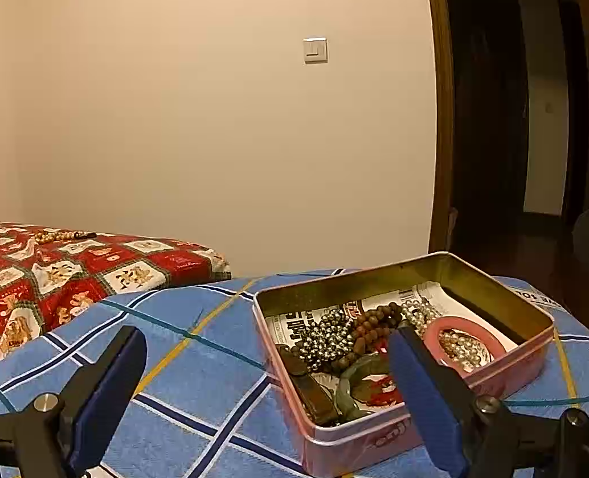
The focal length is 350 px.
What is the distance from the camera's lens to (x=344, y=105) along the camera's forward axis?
1.218m

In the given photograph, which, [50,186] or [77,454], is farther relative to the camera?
[50,186]

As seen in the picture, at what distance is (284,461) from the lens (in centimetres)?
17.7

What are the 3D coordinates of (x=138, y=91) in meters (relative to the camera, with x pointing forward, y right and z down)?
(1.377, -0.694, -0.671)

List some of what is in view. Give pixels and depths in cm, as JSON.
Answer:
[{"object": "pink tin", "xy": [404, 436], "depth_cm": 17.1}, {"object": "blue checked cloth", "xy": [204, 457], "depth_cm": 17.5}]

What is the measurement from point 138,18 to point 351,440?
172.4cm

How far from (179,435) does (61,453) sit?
0.163 metres

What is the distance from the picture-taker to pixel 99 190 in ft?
5.275

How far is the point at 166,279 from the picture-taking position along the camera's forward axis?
1.472 feet

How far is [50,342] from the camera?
0.813 feet

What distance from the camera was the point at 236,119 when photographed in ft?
4.358

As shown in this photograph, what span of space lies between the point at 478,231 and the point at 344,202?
6.149 feet

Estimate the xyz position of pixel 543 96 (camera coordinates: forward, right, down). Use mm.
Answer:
(2208, 2114, -1169)

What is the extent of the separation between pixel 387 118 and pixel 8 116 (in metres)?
2.234

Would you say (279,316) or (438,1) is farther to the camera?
(438,1)

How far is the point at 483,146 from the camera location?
98.13 inches

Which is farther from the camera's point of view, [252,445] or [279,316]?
[279,316]

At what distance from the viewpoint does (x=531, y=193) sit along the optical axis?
2.530 m
